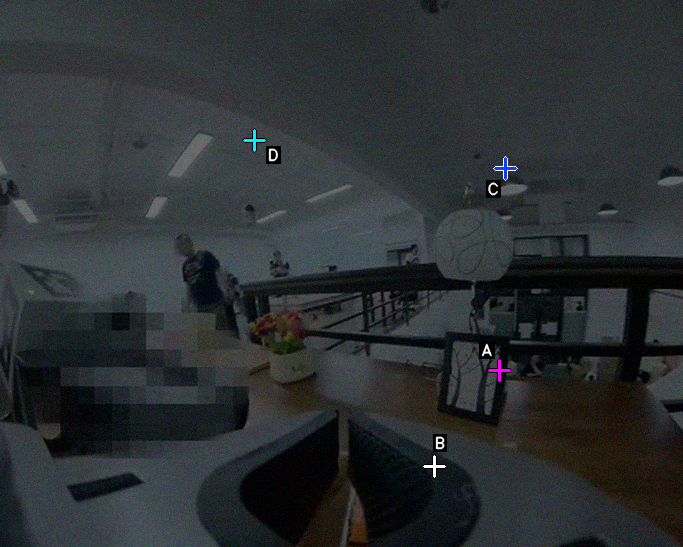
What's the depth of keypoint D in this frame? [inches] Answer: 129.6 inches
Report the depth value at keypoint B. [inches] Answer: 2.0 inches
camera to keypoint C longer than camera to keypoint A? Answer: Yes
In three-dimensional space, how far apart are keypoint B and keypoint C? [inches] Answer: 217.3 inches
